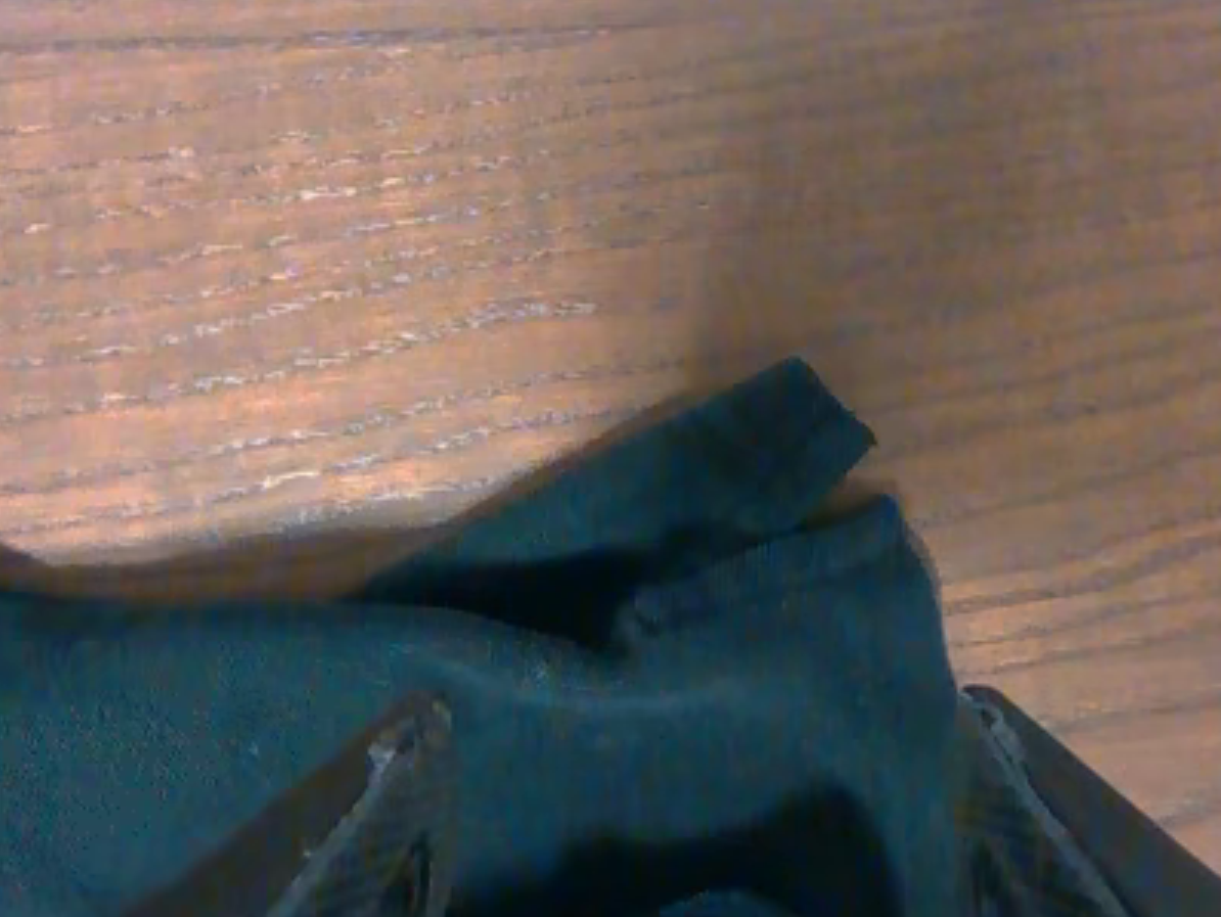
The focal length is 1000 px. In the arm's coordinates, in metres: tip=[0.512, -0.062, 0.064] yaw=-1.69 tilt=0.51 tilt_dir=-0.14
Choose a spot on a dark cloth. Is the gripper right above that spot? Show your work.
Dark cloth: pixel (740, 789)
Spot straight below the gripper: (697, 650)
Offset right in the picture ≈ 0.008 m
Offset up in the picture ≈ -0.023 m
Picture right, in the arm's axes = (cos(yaw), sin(yaw)) = (cos(-1.69), sin(-1.69)) = (-0.119, -0.993)
Picture up, in the arm's axes = (-sin(yaw), cos(yaw)) = (0.993, -0.119)
Move = offset right × picture right + offset up × picture up = 0.008 × (-0.119, -0.993) + (-0.023) × (0.993, -0.119) = (-0.024, -0.005) m
Target = tip + move = (0.512, -0.062) + (-0.024, -0.005) = (0.488, -0.067) m
Distance to move = √((-0.024)² + (-0.005)²) = 0.025 m
Lined up (within 0.02 m)? 0.025 ≥ 0.02, so no
